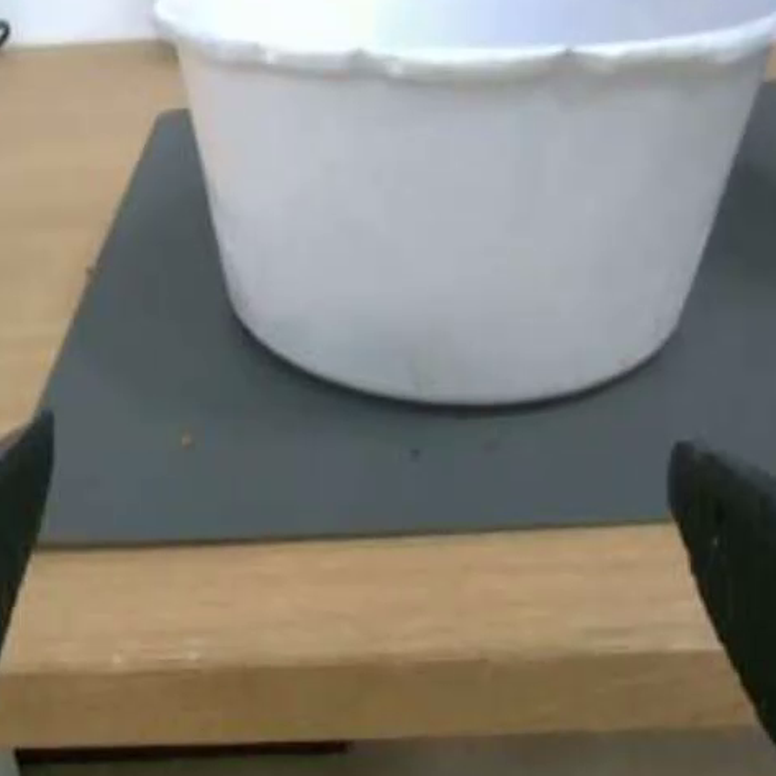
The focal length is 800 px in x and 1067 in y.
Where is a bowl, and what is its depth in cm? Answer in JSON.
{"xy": [478, 169], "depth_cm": 22.9}
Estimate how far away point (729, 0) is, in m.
0.306
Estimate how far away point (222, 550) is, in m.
0.240
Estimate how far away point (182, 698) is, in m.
0.216
